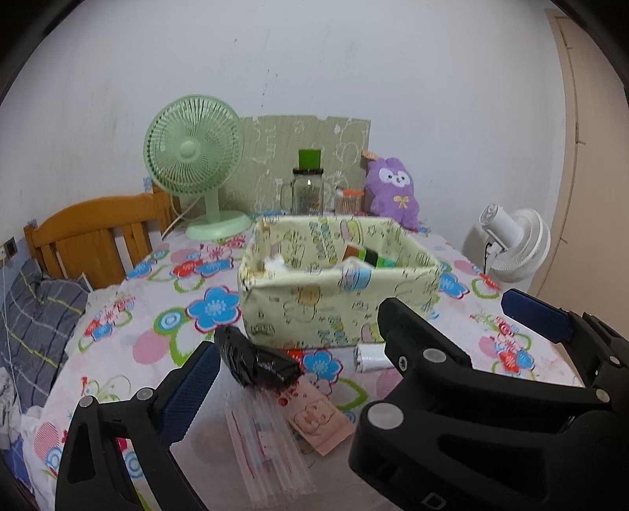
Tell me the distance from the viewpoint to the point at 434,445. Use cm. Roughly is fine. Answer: 4 centimeters
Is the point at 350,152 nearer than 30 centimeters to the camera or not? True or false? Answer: false
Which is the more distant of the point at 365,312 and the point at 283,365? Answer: the point at 365,312
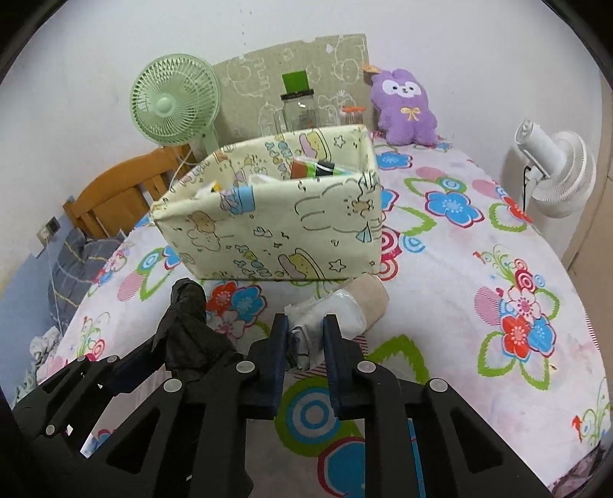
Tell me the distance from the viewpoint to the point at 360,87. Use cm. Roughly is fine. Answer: 47 centimeters
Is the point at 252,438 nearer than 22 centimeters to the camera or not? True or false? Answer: true
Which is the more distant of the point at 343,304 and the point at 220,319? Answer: the point at 220,319
